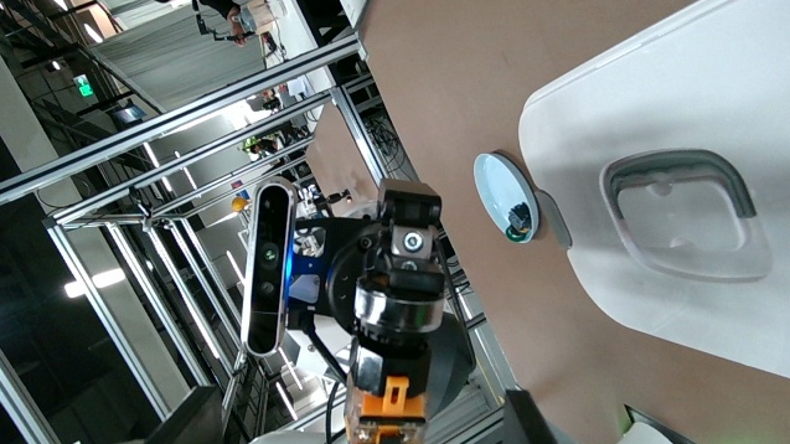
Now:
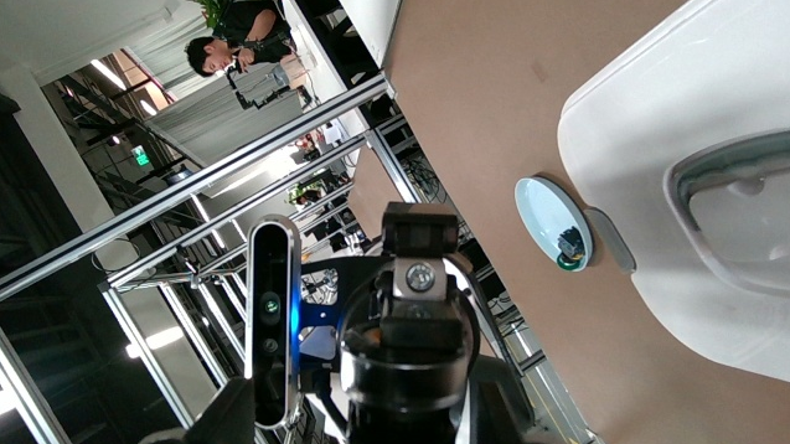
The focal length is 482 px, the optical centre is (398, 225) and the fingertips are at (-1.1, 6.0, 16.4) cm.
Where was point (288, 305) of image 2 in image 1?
[285, 255]
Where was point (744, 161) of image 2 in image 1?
[660, 169]
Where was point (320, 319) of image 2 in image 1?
[308, 268]
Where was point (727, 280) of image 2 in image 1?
[639, 261]
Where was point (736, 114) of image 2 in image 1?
[658, 132]
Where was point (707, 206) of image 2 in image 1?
[630, 200]
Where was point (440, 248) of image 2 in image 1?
[427, 221]
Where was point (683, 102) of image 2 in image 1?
[622, 115]
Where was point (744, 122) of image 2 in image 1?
[664, 138]
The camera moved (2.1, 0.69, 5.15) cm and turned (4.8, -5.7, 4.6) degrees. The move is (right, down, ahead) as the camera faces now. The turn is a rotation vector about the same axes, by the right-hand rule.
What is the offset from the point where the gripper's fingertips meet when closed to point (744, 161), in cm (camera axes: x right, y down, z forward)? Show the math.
In image 1: (660, 169)
Lens distortion: small
Corrected for the turn = (660, 169) rotated by (-4.8, 5.7, -4.6) degrees = (719, 184)
Parallax in x = 719 − 744 = -25 px
Pixels from centre = 719 − 398 = 321 px
Depth = (focal length × move right − pixels from centre × move ahead) / parallax = (482 × 2.1 − 321 × 5.15) / (-25) = (1012.2 − 1653.15) / (-25) = -640.95 / (-25) = 25.6 cm
Right of the camera ≈ 18.6 cm
Down from the camera ≈ -3.4 cm
From the fingertips = (right, down, depth) − fingertips = (18.6, -3.4, 25.6) − (-1.1, 6.0, 16.4) = (19.7, -9.4, 9.2) cm
Between the fingers? no
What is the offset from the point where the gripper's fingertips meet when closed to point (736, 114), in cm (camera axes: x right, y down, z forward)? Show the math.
In image 1: (658, 132)
Lens distortion: small
Corrected for the turn = (658, 132) rotated by (-4.8, 5.7, -4.6) degrees = (712, 146)
Parallax in y = 146 − 114 = 32 px
Pixels from centre = 146 − 225 = -79 px
Depth = (focal length × move down − pixels from centre × move ahead) / parallax = (482 × 0.69 − (-79) × 5.15) / 32 = (332.58 − (-406.85)) / 32 = 739.43 / 32 = 23.1 cm
Right of the camera ≈ 16.4 cm
Down from the camera ≈ -5.4 cm
From the fingertips = (right, down, depth) − fingertips = (16.4, -5.4, 23.1) − (-1.1, 6.0, 16.4) = (17.5, -11.4, 6.7) cm
Between the fingers? no
